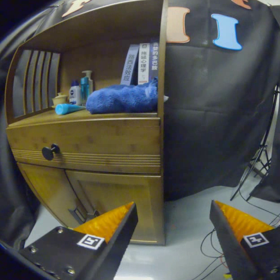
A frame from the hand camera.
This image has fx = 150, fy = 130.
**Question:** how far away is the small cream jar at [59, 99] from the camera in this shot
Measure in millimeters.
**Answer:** 589 mm.

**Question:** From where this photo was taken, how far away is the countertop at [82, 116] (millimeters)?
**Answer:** 324 mm.

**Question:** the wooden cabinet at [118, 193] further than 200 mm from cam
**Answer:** Yep.

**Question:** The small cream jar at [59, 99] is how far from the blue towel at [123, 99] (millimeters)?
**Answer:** 476 mm.

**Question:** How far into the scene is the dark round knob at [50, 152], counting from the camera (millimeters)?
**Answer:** 324 mm.

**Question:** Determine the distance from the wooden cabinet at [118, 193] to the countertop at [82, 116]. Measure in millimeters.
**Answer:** 250 mm.

